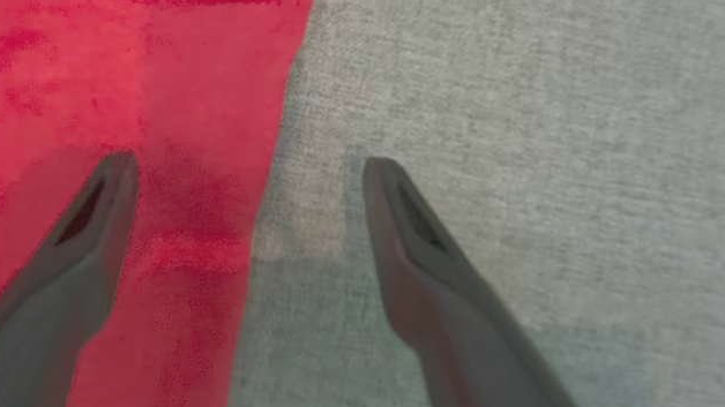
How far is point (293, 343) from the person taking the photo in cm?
13.2

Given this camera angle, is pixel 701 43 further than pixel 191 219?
Yes

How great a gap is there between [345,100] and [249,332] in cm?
5.8

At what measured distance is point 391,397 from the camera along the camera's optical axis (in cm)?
13.4

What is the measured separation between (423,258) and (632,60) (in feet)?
0.309

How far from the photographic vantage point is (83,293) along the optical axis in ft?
0.243

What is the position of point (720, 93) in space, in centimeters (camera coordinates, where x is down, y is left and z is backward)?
(-2.7, -8.5, -15.5)

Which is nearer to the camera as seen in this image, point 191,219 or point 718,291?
point 191,219

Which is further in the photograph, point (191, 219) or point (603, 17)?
point (603, 17)

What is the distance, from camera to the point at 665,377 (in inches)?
5.84

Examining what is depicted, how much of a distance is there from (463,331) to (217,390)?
0.070m

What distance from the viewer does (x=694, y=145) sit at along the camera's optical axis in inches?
6.00

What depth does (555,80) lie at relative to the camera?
0.147 meters

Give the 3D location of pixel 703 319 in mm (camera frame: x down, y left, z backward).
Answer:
(25, -74, -150)

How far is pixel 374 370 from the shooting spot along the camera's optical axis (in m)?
0.134

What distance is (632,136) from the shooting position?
150 mm

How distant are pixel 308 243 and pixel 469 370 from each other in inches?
2.44

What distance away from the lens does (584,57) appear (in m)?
0.148

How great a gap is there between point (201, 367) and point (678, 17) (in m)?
0.142

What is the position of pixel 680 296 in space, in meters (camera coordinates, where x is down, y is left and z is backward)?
(0.020, -0.069, -0.148)

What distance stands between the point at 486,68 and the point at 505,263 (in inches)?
1.77
